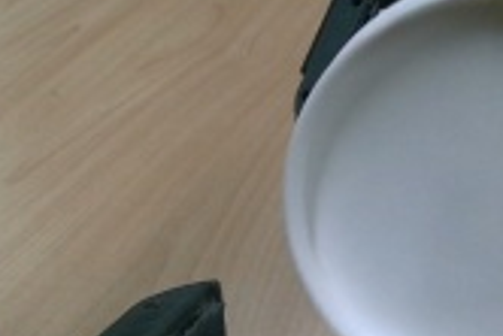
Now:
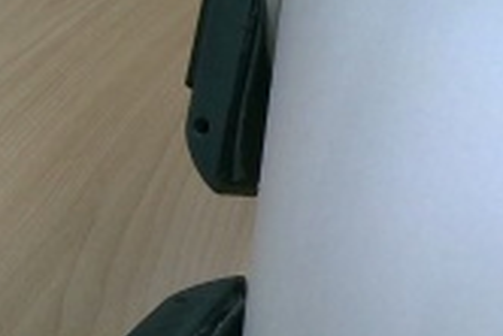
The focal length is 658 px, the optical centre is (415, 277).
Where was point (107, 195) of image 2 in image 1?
[180, 238]
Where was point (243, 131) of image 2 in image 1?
hidden
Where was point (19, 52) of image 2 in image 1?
[110, 110]
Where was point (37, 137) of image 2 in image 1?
[122, 185]
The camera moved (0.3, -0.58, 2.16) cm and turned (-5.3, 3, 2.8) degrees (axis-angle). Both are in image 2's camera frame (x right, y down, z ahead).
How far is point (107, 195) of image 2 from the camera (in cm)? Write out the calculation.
In image 1: (180, 238)
Lens distortion: small
Without the rotation = (180, 238) rotated by (5.3, -3, -2.8) degrees = (135, 188)
Shift in x = 135 − 107 = 28 px
Pixels from centre = 135 − 415 = -280 px
Depth = (focal length × move right − pixels from centre × move ahead) ÷ shift = (658 × 0.3 − (-280) × 2.16) ÷ 28 = (197.4 − (-604.8)) ÷ 28 = 802.2 ÷ 28 = 28.7 cm
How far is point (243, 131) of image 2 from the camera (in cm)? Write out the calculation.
In image 1: hidden, so can't triangulate
Depth ≈ 11.8 cm
